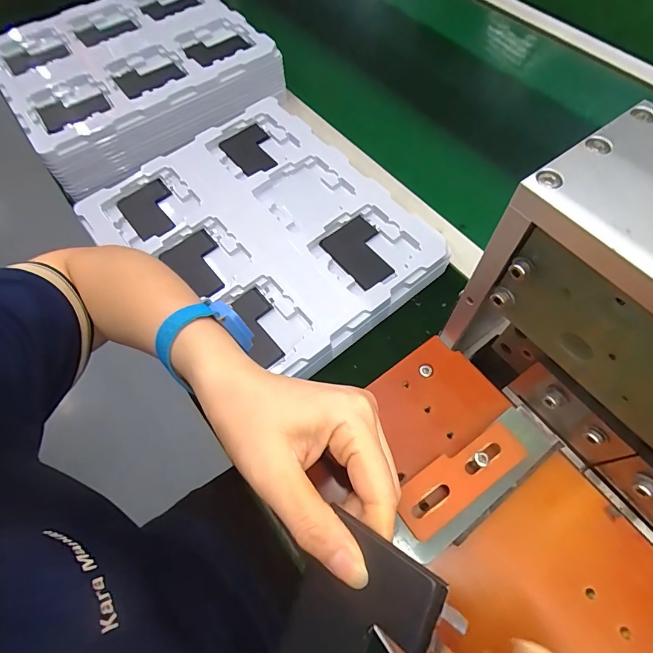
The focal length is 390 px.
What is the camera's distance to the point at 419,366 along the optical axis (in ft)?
0.853

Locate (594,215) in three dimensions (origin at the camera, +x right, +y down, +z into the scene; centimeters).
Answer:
(9.6, -4.0, 14.0)

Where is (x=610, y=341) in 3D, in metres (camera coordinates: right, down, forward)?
(0.118, 0.006, 0.163)

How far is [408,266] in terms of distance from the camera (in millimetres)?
385

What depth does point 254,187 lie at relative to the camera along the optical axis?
43.9cm

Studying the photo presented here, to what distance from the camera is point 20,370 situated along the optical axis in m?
0.249

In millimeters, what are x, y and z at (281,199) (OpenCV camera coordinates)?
(-50, -143, 441)

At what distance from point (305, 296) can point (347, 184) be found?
150mm

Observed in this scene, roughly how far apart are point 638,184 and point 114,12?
722 mm

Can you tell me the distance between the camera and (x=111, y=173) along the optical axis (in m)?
0.465

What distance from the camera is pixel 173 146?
0.474 m

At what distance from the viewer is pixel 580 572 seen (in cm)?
20.7

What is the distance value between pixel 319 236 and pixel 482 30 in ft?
2.995

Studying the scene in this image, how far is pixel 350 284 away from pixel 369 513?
0.247 meters

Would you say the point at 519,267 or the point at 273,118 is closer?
the point at 519,267

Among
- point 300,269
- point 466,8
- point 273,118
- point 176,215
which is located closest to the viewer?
point 300,269

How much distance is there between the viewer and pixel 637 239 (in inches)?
5.36

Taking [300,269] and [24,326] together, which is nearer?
[24,326]

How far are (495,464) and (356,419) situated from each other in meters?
0.098

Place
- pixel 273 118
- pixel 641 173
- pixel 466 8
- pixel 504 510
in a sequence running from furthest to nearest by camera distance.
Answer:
pixel 466 8 > pixel 273 118 > pixel 504 510 > pixel 641 173

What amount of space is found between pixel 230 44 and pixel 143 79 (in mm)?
128

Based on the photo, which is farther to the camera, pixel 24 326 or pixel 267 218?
pixel 267 218

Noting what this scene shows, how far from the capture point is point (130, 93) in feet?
1.549
